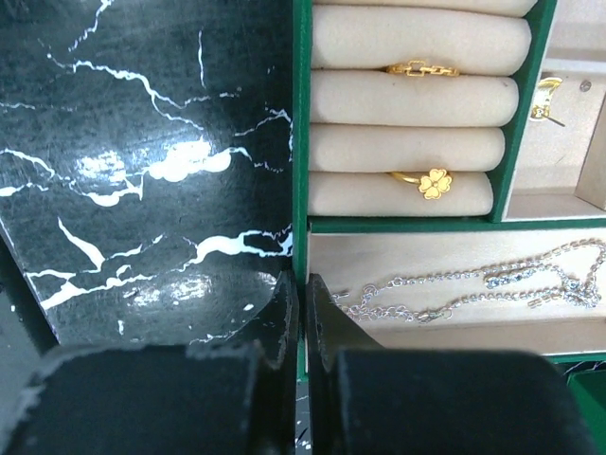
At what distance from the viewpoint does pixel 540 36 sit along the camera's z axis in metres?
0.101

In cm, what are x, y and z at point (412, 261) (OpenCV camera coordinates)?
(4.2, 1.2, 14.7)

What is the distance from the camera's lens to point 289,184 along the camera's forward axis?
0.448ft

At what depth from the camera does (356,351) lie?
33mm

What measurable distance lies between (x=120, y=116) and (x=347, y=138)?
74mm

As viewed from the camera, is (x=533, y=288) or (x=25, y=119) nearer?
(x=25, y=119)

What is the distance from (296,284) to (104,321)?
8.7cm

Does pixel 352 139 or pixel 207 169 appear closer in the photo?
pixel 352 139

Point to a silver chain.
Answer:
(473, 285)

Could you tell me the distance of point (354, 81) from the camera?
0.341 feet

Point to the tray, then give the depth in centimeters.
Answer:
[302,115], 10.5 centimeters

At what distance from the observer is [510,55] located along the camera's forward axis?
0.340 feet

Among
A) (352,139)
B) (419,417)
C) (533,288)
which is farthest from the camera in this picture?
(533,288)

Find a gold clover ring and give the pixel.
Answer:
(433, 181)

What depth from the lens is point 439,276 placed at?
0.153m

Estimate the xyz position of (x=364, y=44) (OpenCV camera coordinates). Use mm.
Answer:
(15, -50, 99)

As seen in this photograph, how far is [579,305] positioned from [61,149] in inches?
8.77

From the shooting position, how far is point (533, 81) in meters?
0.106

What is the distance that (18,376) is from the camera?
0.160m
